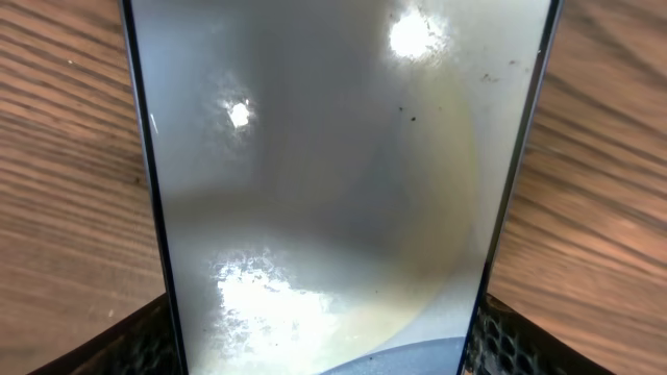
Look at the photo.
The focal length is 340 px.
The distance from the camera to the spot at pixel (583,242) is ten centimetres.
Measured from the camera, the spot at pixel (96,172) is nine centimetres away.
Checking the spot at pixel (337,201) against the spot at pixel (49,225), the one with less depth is the spot at pixel (337,201).
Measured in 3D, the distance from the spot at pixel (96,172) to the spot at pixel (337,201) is seven centimetres.
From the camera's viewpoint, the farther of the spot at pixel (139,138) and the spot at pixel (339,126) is the spot at pixel (139,138).
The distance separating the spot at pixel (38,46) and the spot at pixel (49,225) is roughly five centimetres.
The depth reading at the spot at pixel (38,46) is eight centimetres.
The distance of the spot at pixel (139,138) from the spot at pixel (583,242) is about thirteen centimetres.
